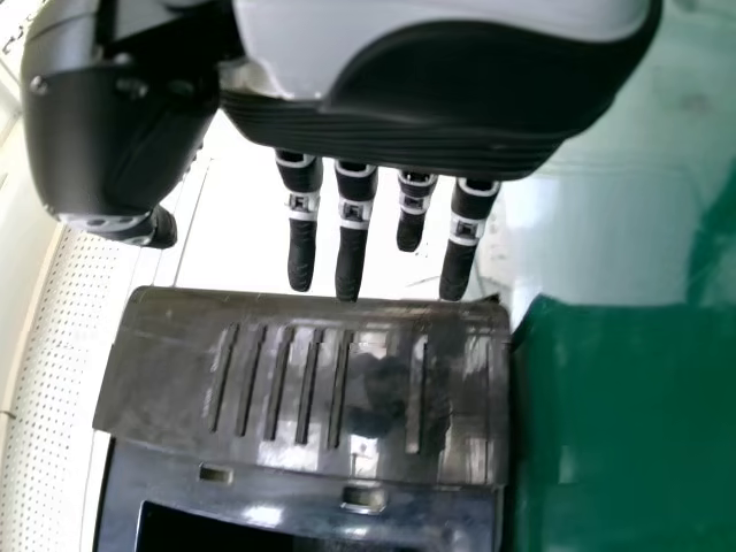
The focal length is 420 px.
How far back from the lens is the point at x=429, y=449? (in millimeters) about 216 millimeters
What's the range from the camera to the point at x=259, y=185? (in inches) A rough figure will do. about 42 inches
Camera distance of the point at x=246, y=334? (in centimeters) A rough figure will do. about 26 centimeters
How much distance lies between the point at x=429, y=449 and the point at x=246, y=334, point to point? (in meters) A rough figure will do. about 0.13 meters
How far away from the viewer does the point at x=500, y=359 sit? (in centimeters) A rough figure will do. about 24 centimeters
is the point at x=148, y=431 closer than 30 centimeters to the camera yes
